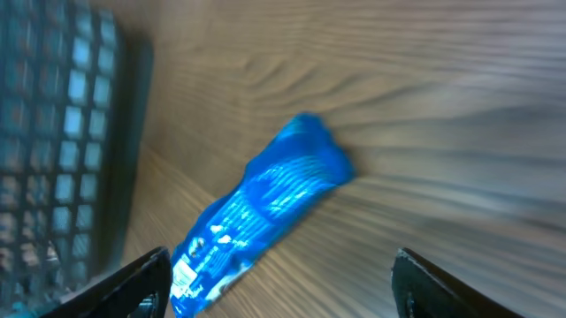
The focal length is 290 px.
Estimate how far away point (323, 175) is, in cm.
13.7
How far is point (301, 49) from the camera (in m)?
0.190
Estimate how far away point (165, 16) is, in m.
0.327
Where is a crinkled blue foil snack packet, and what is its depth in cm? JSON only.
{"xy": [302, 166], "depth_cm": 14.5}
